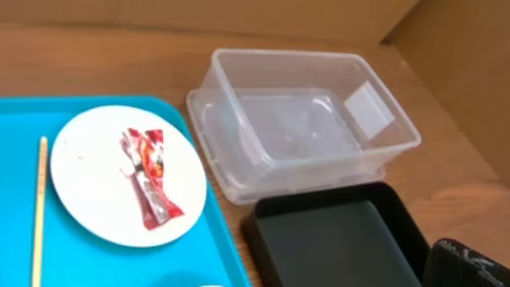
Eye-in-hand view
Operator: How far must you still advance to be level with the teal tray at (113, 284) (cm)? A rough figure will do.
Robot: 26 centimetres ahead.
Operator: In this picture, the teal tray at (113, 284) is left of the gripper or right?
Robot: Left, no doubt.
